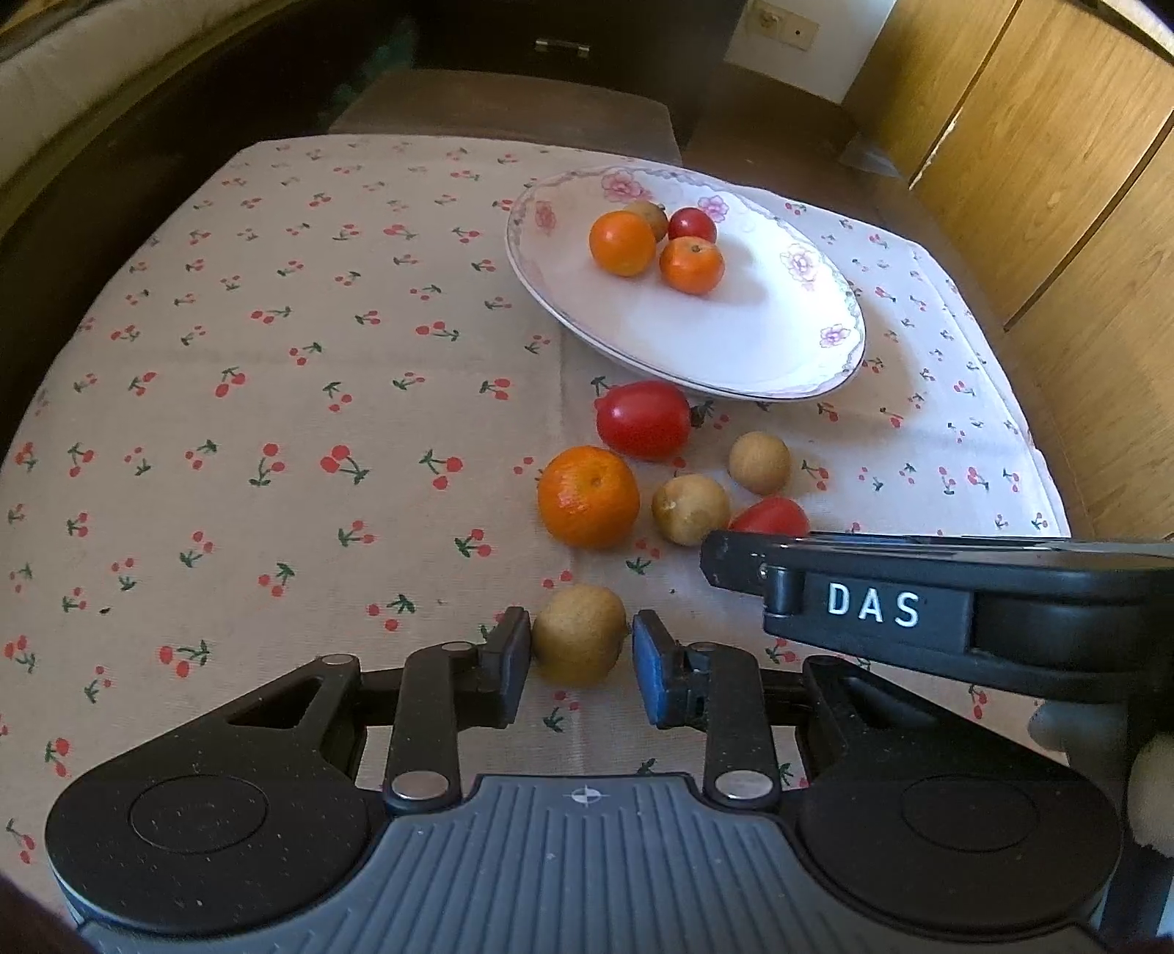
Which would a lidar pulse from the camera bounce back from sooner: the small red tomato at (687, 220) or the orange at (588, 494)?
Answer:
The orange
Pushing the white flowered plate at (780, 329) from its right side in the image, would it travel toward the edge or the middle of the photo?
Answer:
The middle
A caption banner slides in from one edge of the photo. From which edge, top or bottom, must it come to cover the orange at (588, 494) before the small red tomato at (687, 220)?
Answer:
Bottom
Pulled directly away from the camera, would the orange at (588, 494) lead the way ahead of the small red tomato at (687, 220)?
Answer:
No
